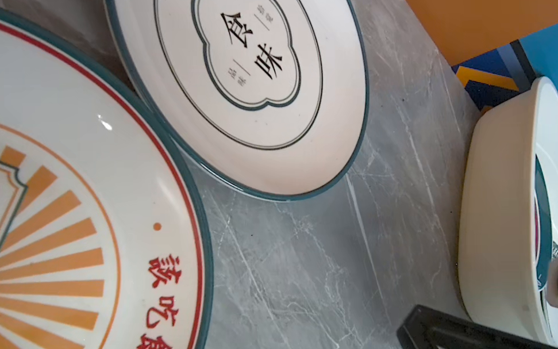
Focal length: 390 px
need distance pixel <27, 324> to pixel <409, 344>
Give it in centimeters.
19cm

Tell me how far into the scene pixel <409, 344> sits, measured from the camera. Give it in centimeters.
21cm

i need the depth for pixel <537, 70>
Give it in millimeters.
481mm

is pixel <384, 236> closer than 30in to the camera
yes

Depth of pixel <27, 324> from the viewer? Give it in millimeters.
169mm

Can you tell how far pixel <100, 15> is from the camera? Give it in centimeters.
22cm

